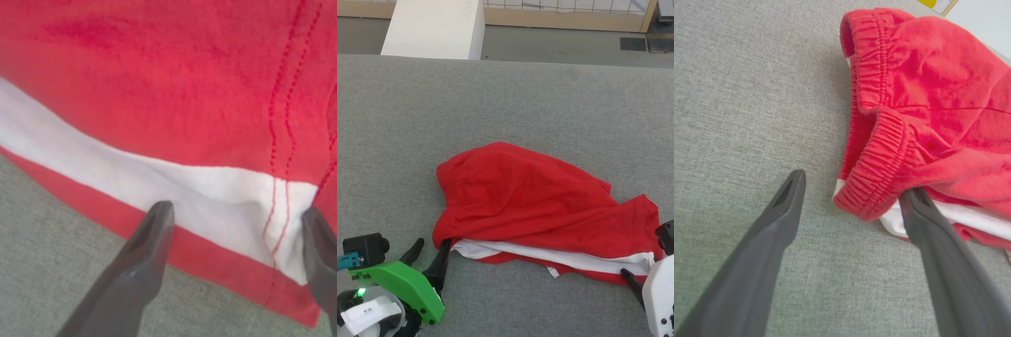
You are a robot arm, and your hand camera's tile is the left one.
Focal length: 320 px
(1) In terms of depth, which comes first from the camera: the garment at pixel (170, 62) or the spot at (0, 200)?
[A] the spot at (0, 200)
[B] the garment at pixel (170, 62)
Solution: B
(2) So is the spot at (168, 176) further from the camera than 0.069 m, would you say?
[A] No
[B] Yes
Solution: B
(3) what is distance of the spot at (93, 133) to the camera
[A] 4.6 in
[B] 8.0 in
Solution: A
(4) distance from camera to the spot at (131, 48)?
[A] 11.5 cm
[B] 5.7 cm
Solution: A
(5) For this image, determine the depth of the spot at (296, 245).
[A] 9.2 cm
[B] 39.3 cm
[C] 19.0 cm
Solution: A
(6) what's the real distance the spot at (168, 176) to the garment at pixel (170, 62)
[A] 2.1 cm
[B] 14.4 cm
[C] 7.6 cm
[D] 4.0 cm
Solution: D
